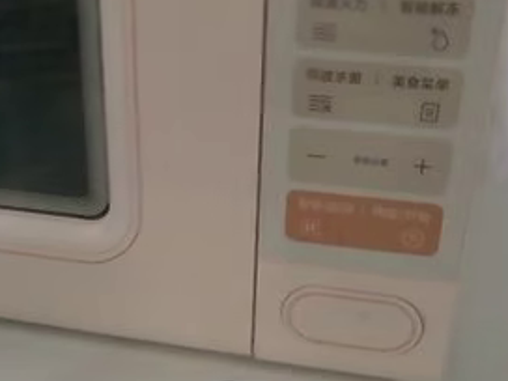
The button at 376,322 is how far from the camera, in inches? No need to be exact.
12 inches.

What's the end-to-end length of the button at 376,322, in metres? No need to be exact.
0.06 metres.

